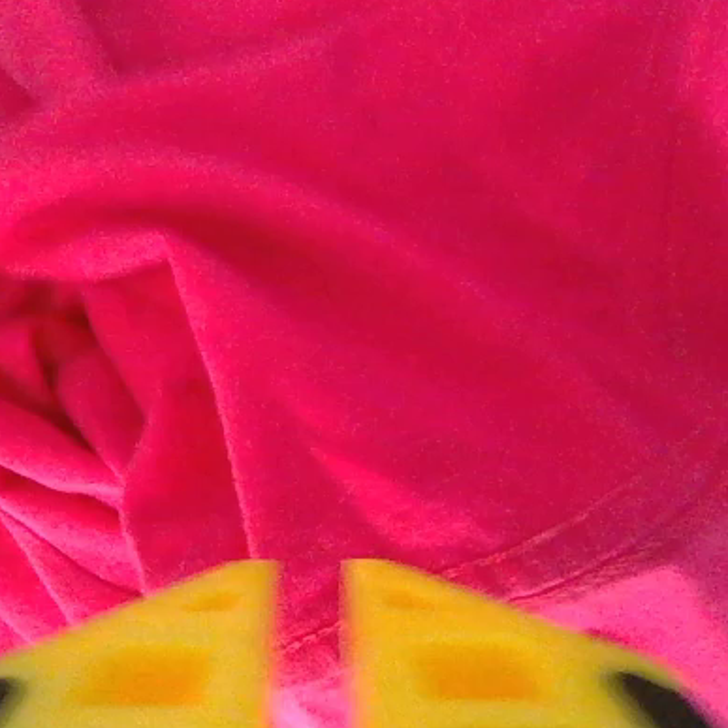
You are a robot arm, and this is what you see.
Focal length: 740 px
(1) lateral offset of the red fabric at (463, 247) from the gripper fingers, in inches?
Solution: Right 1.4 in
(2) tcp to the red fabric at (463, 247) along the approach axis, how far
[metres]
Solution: Approx. 0.087 m
